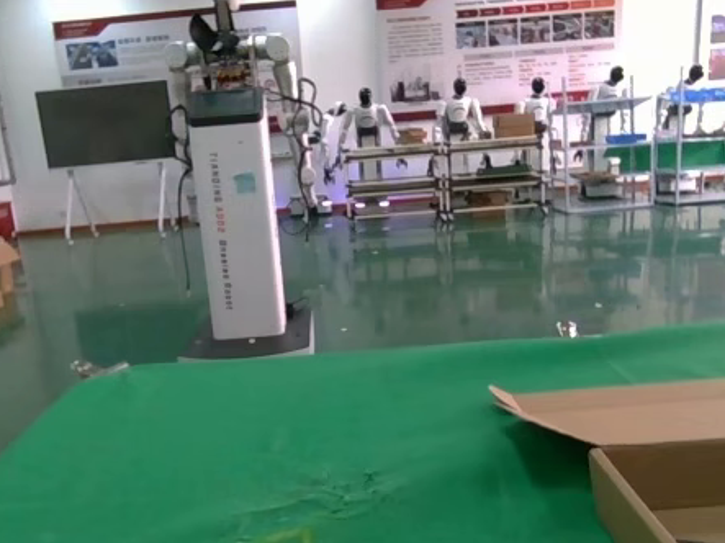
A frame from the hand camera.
- More than 10 m between the camera and the spot at (416, 162)?
- No
- quick check: the spot at (54, 257) or the spot at (87, 357) closer to cam?
- The spot at (87, 357)
- Along the viewing direction, how far away is the spot at (110, 61) (m)?
- About 6.53 m
- How far does the camera sit from the spot at (504, 291) (m)?
- About 3.84 m
- Of the spot at (444, 237) and the spot at (684, 349), which sits deeper in the scene?
- The spot at (444, 237)
- How much is the distance from the spot at (87, 357) to the spot at (54, 257) (m)?
- About 2.69 m
- How far is the spot at (416, 162) from the spot at (444, 237) (m)?
- About 1.17 m
